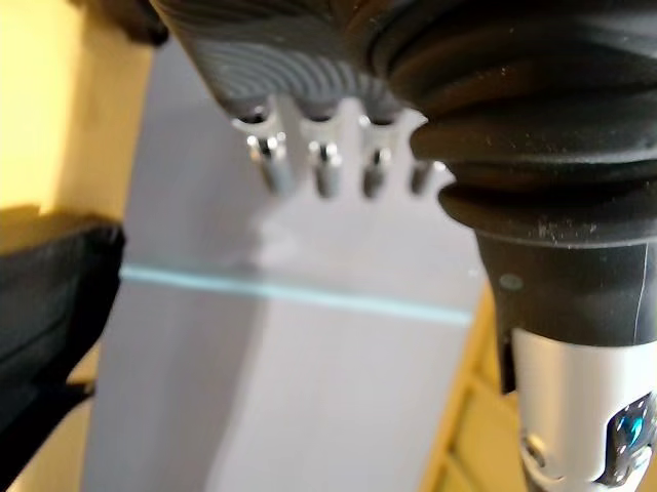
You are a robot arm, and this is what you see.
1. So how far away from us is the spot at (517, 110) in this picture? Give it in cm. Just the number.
4.6
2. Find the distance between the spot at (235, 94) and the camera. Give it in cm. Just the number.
9.9
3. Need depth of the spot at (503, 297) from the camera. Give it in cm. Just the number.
6.6
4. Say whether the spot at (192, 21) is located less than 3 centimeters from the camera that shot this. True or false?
false
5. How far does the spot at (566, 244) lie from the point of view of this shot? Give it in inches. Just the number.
2.0
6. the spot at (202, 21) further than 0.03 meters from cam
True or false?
true
